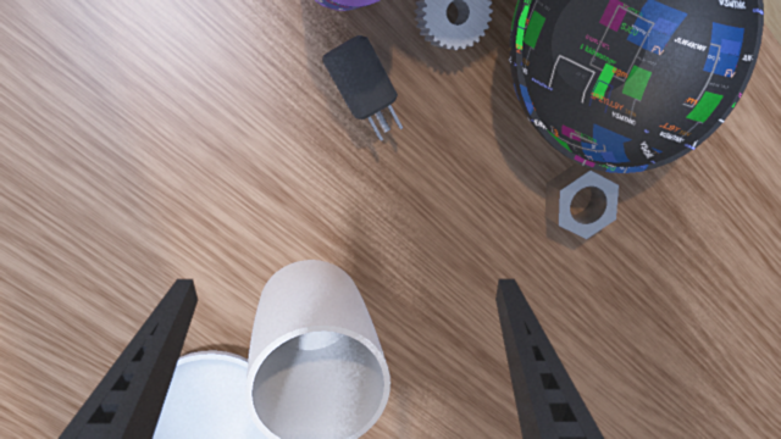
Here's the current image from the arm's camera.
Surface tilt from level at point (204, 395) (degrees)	0 degrees
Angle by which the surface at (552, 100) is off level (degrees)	34 degrees
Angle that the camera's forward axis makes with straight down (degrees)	20 degrees
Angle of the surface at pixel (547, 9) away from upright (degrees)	60 degrees
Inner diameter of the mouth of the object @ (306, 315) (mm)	64mm
